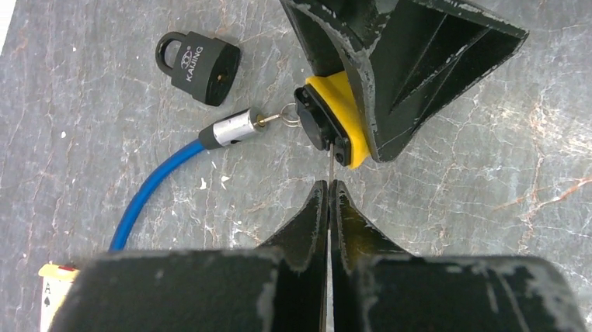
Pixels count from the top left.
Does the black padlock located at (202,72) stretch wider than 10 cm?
No
